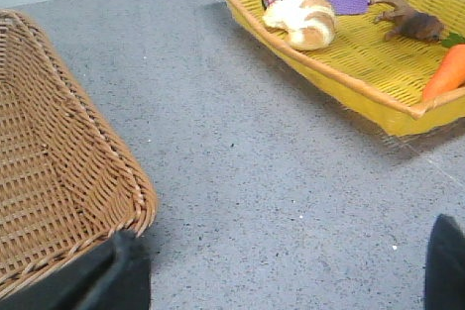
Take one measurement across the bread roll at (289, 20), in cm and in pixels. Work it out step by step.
Real size ≈ 9.5 cm
Opposite edges: (263, 17), (335, 27)
Size in pixels = √((335 - 263)² + (27 - 17)²) = 73 px
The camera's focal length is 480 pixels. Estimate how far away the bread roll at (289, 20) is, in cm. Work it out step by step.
Distance from the camera = focal length · real size / size in pixels = 480 · 9.5 / 73 = 62.5 cm
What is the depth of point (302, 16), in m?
0.592
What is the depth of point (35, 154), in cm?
41.3
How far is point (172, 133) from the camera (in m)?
0.476
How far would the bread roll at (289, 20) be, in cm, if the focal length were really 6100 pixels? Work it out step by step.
Distance from the camera = focal length · real size / size in pixels = 6100 · 9.5 / 73 = 793.8 cm
